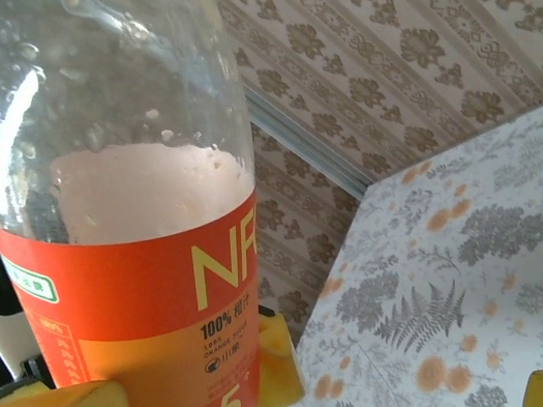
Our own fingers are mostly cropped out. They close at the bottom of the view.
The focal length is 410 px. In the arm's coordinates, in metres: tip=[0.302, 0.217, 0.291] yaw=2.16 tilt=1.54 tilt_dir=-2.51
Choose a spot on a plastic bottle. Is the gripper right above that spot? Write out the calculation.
Plastic bottle: at (120, 166)
Where the gripper would land: (324, 393)
Offset right in the image ~ 0.016 m (as if seen from straight overhead; perspective puts the point's pixel left of the landing spot)
Offset up in the image ~ 0.008 m
Image right, in the arm's axes = (cos(yaw), sin(yaw)) = (cos(2.16), sin(2.16)) = (-0.556, 0.831)
Image up, in the arm's axes = (-sin(yaw), cos(yaw)) = (-0.831, -0.556)
Move = offset right * image right + offset up * image up = 0.016 * (-0.556, 0.831) + 0.008 * (-0.831, -0.556) = (-0.016, 0.009) m
Goal = tip + move = (0.302, 0.217) + (-0.016, 0.009) = (0.286, 0.226) m
Distance to move = sqrt((-0.016)**2 + 0.009**2) = 0.018 m
Lined up (within 0.02 m)? 0.018 < 0.02, so yes
